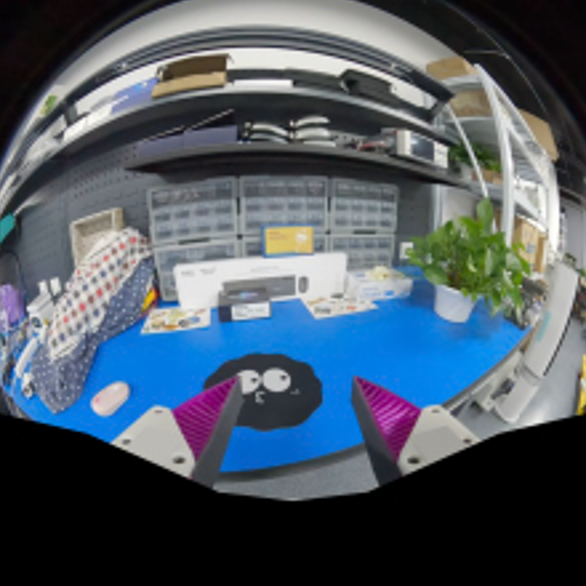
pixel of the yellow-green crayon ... Not in frame
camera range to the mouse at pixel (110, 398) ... 11.5 inches
